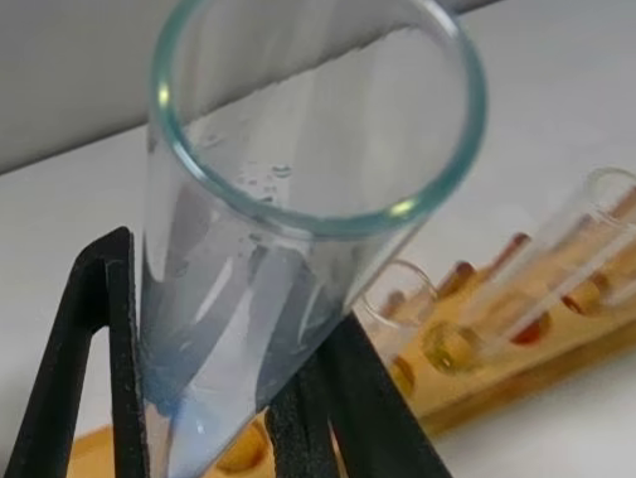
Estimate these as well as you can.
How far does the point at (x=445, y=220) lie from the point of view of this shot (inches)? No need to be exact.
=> 18 inches
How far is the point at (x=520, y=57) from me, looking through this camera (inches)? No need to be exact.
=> 20 inches
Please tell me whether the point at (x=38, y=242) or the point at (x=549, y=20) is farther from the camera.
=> the point at (x=549, y=20)
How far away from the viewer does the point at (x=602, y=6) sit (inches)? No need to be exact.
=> 22 inches
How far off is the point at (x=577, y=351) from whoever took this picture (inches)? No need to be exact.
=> 16 inches
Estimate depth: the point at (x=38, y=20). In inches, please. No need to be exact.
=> 14 inches
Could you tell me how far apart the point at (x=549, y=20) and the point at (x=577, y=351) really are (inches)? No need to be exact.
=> 9 inches
